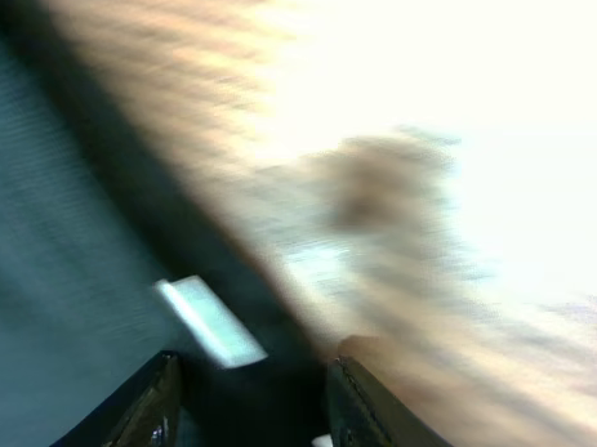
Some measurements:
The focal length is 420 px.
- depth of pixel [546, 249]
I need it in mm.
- roughly 100 millimetres
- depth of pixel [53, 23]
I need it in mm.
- roughly 124 millimetres
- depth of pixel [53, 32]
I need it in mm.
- roughly 123 millimetres
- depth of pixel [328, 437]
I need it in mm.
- roughly 107 millimetres
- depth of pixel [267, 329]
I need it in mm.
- roughly 111 millimetres
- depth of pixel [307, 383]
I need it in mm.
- roughly 109 millimetres
